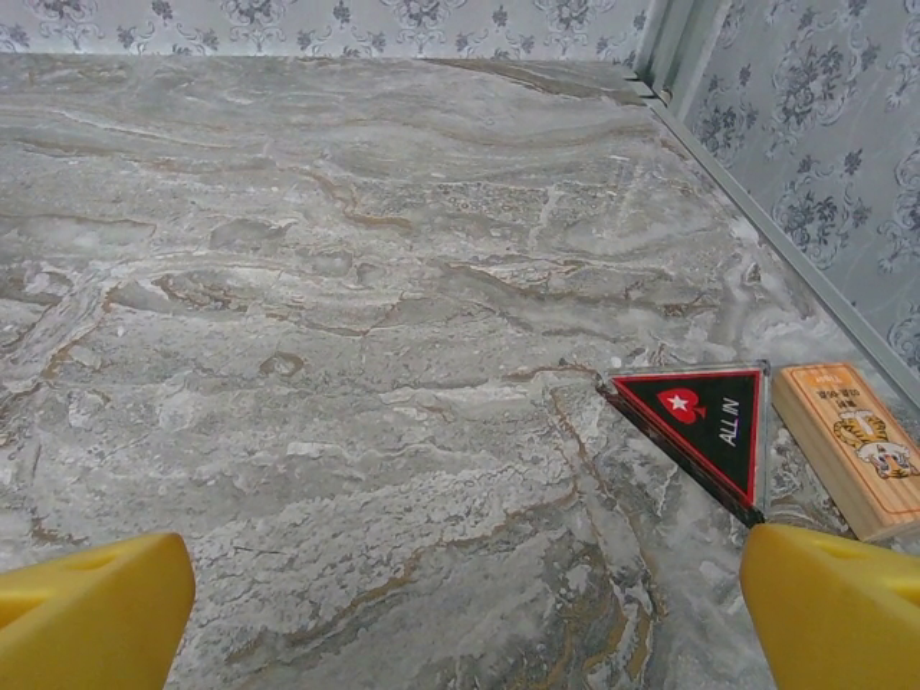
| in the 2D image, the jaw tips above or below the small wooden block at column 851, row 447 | Below |
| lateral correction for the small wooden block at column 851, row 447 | Right |
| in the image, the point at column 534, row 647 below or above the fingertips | Below |
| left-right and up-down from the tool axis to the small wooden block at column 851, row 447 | Right: 12.6 cm, down: 3.6 cm |
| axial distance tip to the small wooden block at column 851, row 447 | 8.0 cm |
